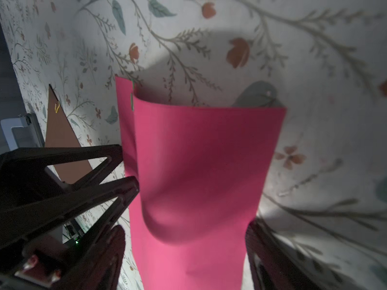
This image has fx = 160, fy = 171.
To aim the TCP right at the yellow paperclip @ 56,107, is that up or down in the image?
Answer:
Up.
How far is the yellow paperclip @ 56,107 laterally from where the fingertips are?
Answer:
205 millimeters to the left.
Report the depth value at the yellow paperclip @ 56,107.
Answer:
253 millimeters.
